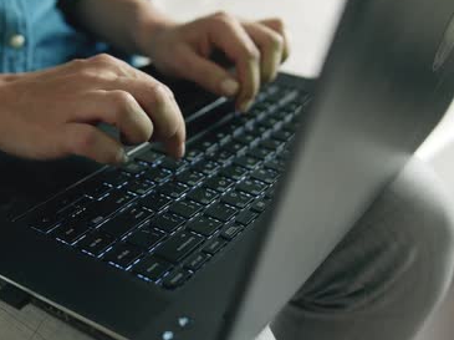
- point (41,14) compared to point (335,268), nearer: point (335,268)
- point (83,125) vs point (238,146) farther: point (238,146)
- the laptop keyboard observed depth: 61.6 cm
- spatial distance point (83,125) to the laptop keyboard at (179,197): 8.9 cm
- true distance point (335,268) to point (41,14): 37.7 cm
